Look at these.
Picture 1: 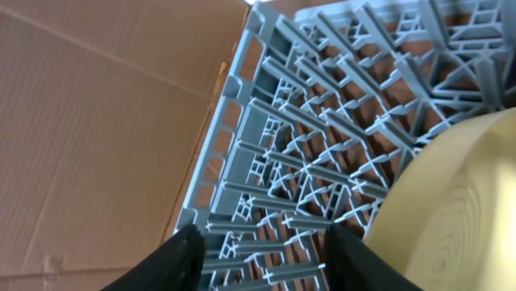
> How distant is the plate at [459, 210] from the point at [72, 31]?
Just about 50.1 cm.
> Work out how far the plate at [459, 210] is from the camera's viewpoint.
It's about 15.4 cm away.
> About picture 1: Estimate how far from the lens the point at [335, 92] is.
Depth: 32.0 cm.
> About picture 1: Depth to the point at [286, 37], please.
38.0 cm.
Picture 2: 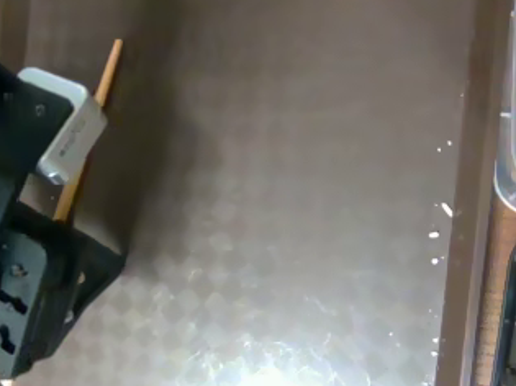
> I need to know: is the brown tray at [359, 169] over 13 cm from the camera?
Yes.
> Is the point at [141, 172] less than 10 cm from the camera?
No.
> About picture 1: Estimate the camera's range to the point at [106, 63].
Somewhere near 41.9 cm.
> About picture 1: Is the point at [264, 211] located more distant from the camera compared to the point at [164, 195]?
No.
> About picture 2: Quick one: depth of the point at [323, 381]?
It's 27.5 cm away.
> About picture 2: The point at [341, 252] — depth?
It's roughly 27.4 cm from the lens.
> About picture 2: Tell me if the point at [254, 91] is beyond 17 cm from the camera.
Yes.
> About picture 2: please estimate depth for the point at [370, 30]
The camera is 27.2 cm from the point at [370, 30].
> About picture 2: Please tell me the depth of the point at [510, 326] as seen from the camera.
I'd estimate 24.6 cm.
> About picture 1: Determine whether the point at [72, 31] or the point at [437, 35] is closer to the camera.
The point at [437, 35] is nearer.
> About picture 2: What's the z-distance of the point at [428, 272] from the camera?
25.9 cm, roughly.
